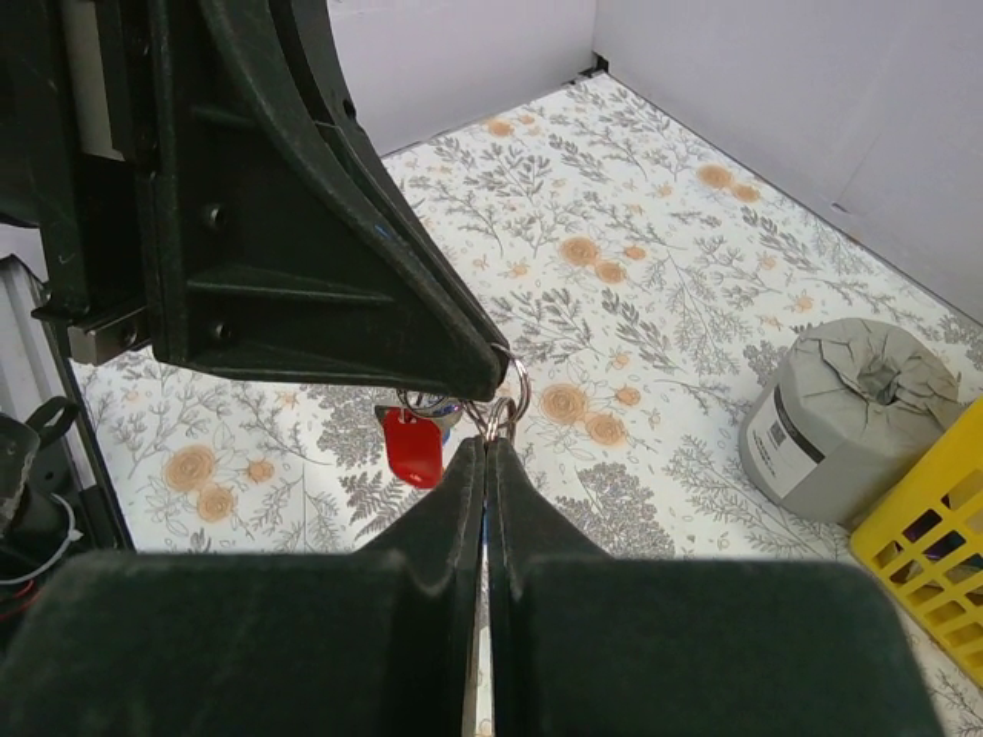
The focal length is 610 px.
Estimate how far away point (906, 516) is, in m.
0.36
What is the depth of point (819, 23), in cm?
57.5
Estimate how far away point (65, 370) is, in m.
0.53
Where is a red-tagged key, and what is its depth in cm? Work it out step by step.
Pixel: (415, 449)
Edges: (386, 448), (441, 448)
Size in the image = 441 - 386 = 55 px
Real size ≈ 2.0 cm
Depth = focal length * real size / size in the image = 610 * 2.0 / 55 = 22.2 cm
